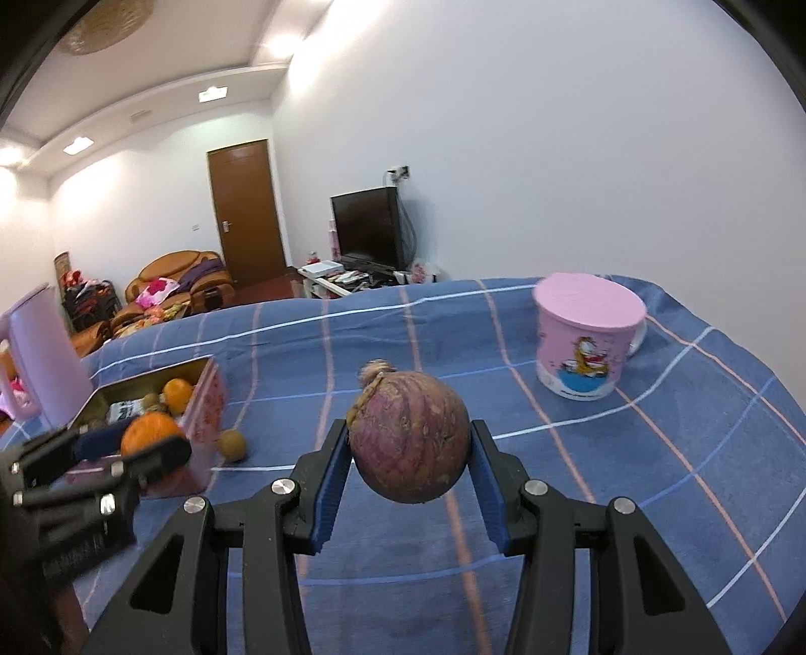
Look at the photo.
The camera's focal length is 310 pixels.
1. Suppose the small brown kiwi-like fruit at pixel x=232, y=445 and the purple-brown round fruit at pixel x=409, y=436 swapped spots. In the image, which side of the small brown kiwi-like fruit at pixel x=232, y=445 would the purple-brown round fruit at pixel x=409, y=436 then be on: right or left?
left
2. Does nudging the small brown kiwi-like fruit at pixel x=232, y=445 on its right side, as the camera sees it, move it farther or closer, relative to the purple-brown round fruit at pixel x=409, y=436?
farther
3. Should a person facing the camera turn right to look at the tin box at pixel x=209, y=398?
yes
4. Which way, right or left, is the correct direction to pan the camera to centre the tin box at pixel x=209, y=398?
left
